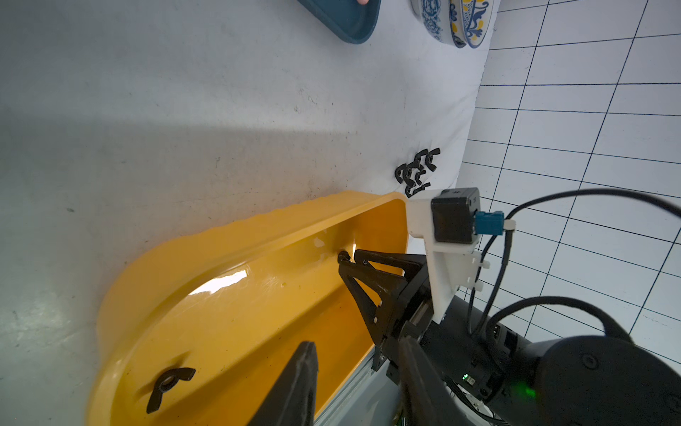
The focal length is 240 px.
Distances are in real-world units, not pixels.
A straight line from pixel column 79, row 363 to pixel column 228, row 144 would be 13.3cm long.
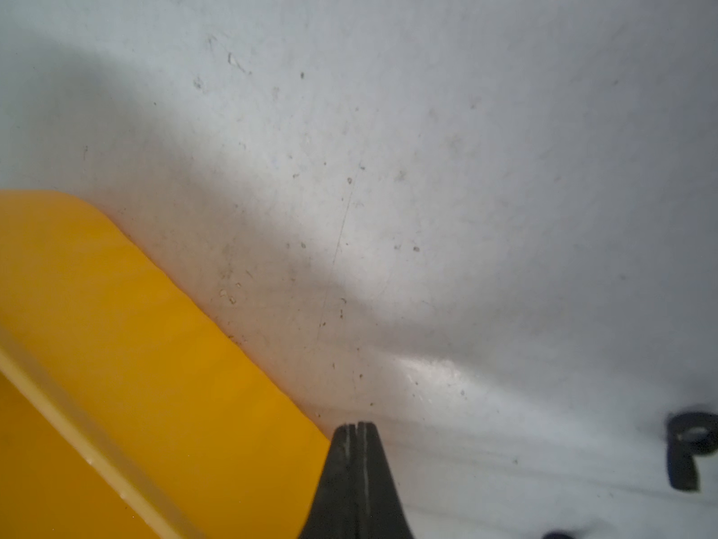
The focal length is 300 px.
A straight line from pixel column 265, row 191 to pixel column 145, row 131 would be 5.7cm long.
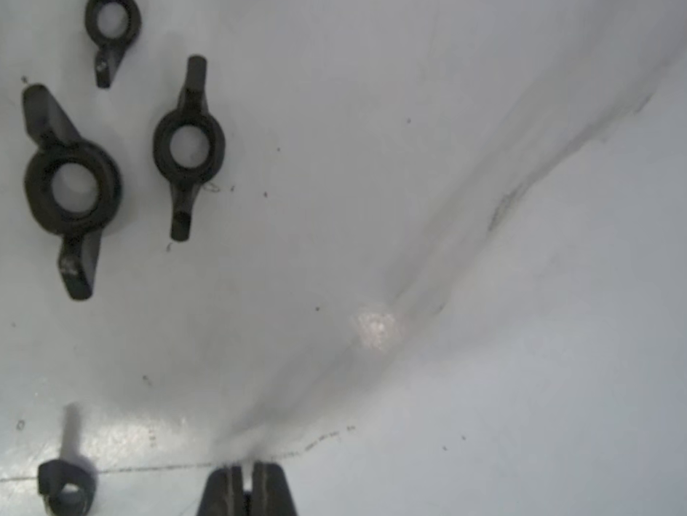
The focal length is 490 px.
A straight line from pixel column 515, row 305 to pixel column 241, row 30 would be 9.3cm long.
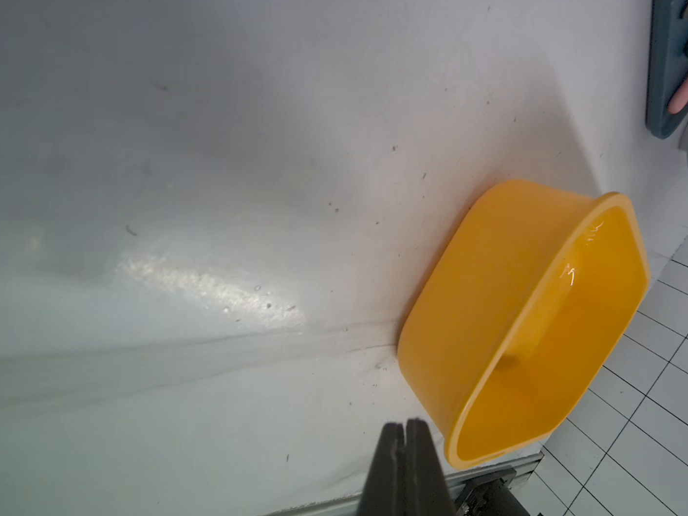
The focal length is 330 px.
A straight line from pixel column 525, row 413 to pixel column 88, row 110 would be 35.2cm long.
